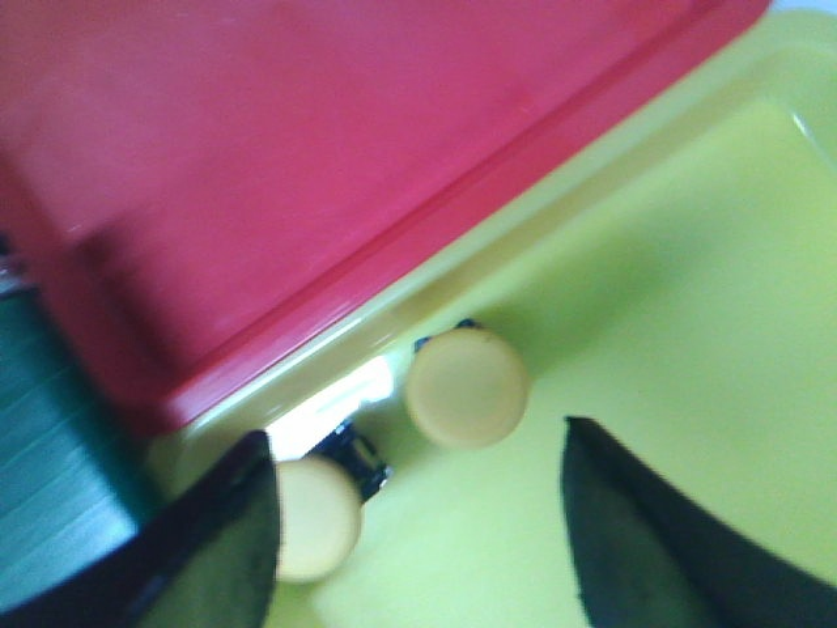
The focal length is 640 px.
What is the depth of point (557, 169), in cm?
24.9
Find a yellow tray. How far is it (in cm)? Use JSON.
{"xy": [658, 280], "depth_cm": 27.2}
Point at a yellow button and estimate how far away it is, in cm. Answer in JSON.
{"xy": [466, 393], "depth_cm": 20.2}
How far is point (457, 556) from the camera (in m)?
0.274
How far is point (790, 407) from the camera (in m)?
0.266
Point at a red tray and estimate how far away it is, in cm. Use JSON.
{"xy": [225, 169], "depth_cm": 29.0}
